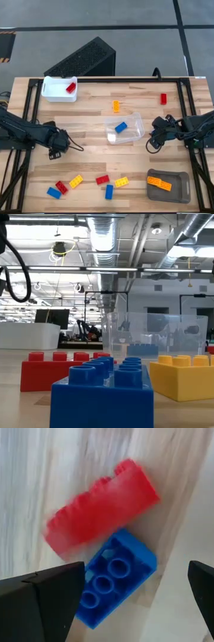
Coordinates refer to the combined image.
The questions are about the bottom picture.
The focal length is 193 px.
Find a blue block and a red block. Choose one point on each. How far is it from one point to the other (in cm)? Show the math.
Blue block: at (114, 577), depth ~ 12.0 cm
Red block: at (102, 508), depth ~ 10.7 cm
Gap in the image plane ~ 4.2 cm
Depth gap = 12.0 - 10.7 = 1.3 cm
Distance = sqrt(gap in the image plane**2 + depth gap**2) = sqrt(4.2**2 + 1.3**2) = 4.4 cm
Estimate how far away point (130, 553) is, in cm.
11.8
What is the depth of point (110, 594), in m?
0.126
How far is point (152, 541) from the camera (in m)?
0.136
